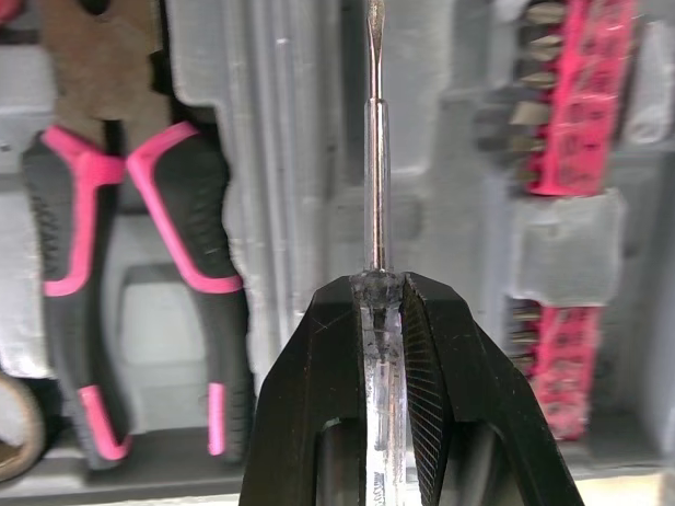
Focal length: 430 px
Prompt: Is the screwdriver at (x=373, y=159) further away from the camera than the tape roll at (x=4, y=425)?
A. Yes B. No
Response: B. No

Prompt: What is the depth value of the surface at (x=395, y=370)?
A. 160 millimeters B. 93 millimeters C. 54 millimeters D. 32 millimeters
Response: B. 93 millimeters

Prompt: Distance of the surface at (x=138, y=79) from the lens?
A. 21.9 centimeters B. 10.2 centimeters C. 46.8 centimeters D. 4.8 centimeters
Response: B. 10.2 centimeters

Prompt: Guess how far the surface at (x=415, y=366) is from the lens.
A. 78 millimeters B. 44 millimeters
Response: A. 78 millimeters

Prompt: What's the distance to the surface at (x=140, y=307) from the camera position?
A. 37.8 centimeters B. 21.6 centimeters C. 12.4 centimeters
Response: C. 12.4 centimeters

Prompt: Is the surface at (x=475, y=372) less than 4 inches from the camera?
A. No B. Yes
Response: B. Yes

